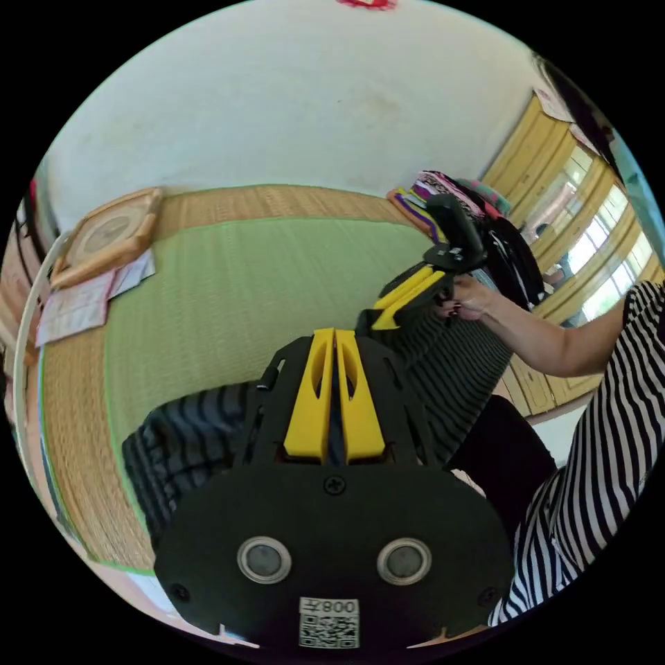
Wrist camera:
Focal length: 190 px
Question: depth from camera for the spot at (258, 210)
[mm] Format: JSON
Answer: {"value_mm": 522}

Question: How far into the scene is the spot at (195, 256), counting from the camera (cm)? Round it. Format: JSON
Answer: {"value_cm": 37}

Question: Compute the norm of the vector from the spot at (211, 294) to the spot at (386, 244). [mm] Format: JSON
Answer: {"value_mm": 607}

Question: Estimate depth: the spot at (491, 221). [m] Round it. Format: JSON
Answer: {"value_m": 0.63}

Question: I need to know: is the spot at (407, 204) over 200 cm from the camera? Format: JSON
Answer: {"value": false}

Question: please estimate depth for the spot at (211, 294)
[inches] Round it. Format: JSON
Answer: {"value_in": 13}

